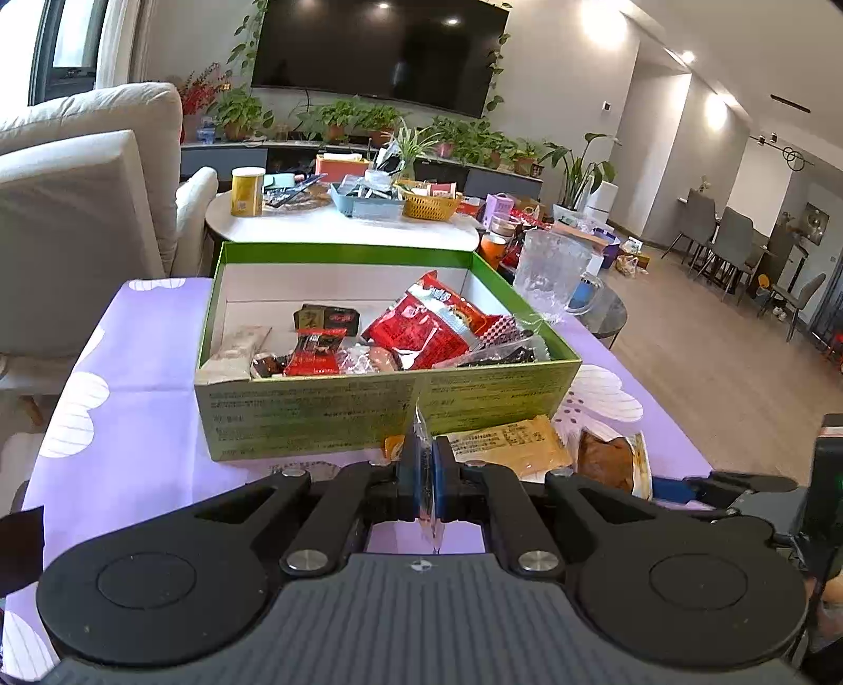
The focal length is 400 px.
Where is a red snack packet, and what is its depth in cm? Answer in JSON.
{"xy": [431, 326], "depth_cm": 31.2}
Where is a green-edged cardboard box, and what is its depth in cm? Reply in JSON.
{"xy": [267, 417], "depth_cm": 22.2}
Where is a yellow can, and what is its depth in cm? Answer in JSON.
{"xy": [247, 179], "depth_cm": 82.8}
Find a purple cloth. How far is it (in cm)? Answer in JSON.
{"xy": [141, 465], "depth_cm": 20.7}
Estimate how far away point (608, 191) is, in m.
2.873
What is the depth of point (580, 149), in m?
2.854
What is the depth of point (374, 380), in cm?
23.2
